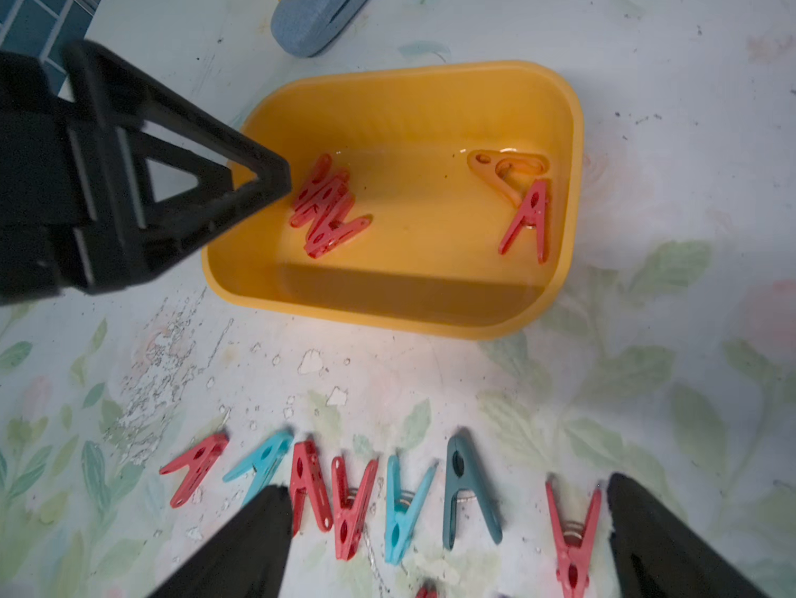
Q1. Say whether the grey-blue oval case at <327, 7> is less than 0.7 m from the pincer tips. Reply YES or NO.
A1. YES

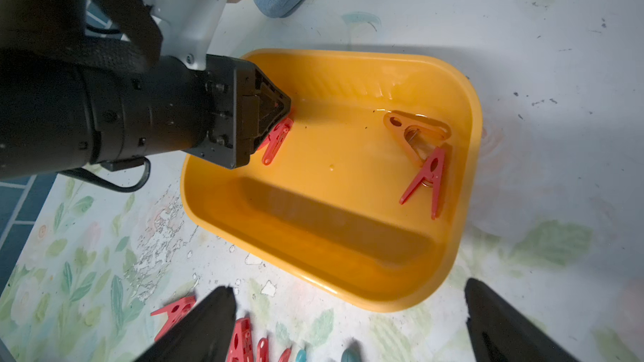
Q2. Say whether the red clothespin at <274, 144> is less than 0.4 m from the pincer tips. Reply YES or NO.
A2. YES

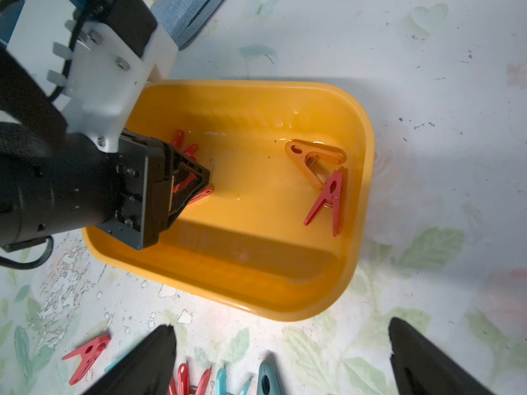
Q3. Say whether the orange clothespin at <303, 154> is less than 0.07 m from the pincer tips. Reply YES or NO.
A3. NO

